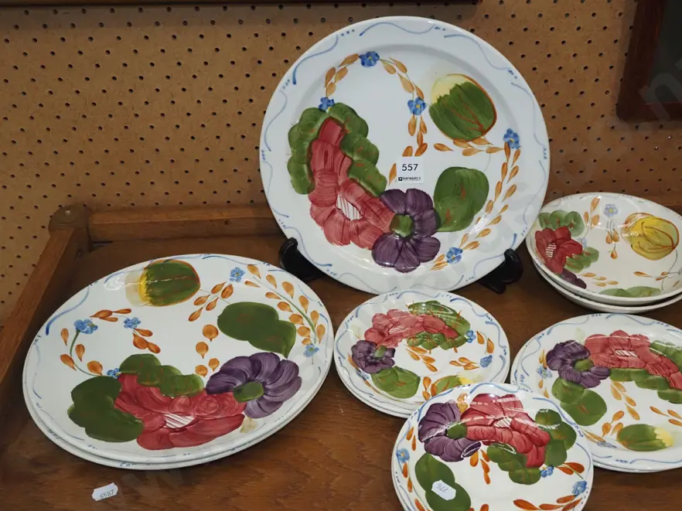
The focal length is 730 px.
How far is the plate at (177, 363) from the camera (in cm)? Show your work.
Edges: (23, 386), (333, 336)
Physical size: about 27.8 cm
Apparent size = sqrt((333 - 23)^2 + (386 - 336)^2) = 314 px
Distance from the camera = focal length * physical size / apparent size = 730 * 27.8 / 314 = 64.6 cm
